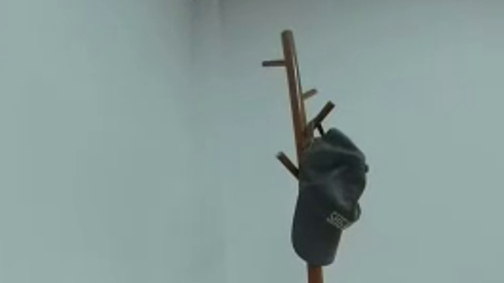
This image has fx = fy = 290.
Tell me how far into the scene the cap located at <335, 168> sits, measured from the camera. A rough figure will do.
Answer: 20 inches
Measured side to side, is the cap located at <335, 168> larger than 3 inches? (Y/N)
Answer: Y
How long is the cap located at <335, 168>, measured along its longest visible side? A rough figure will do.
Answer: 10 inches
